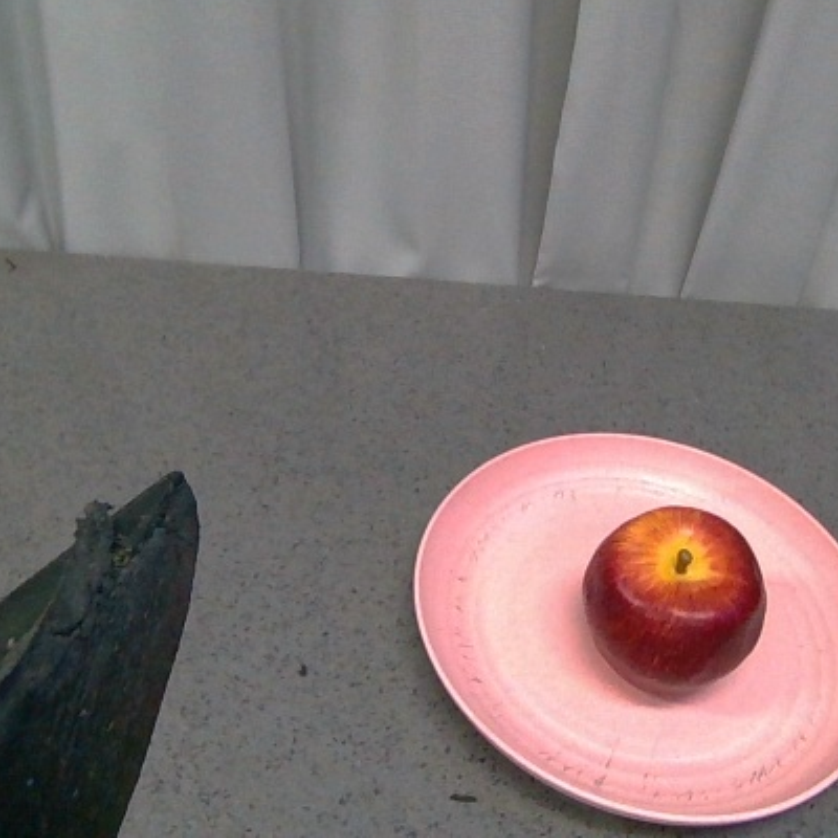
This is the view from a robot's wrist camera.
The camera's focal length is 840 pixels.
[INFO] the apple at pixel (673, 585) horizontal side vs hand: right
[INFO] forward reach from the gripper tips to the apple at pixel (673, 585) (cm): 18
